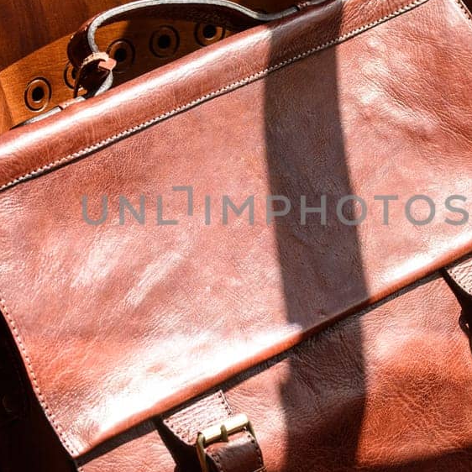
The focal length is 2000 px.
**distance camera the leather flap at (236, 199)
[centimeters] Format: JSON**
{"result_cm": 124.9}

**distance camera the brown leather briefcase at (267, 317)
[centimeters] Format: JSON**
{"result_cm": 122.9}

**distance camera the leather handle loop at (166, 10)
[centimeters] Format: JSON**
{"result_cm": 130.1}

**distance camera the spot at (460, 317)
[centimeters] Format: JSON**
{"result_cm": 129.7}

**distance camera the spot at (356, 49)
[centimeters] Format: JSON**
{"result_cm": 130.3}

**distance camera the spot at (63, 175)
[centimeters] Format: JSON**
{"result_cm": 121.0}

